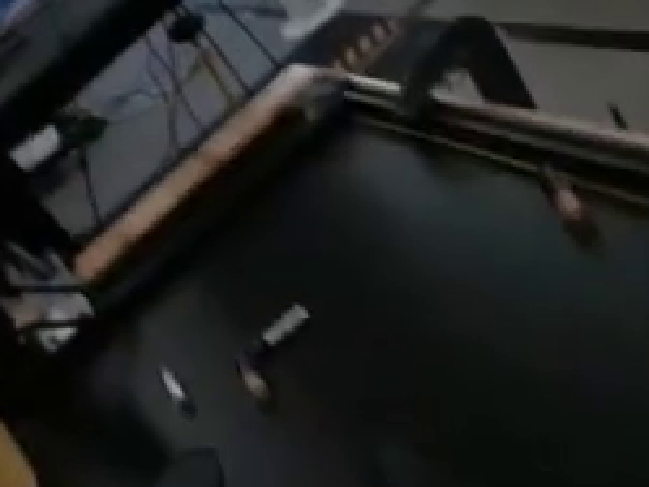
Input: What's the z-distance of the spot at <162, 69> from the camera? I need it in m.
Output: 3.662 m.
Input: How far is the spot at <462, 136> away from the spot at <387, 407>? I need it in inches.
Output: 9.3 in.
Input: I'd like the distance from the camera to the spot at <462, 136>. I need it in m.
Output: 0.620 m.
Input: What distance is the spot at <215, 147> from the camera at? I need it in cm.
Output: 85.0 cm.
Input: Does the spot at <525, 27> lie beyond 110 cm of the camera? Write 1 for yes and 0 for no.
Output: 1
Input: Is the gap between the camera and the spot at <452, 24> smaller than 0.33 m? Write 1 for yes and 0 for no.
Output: 0
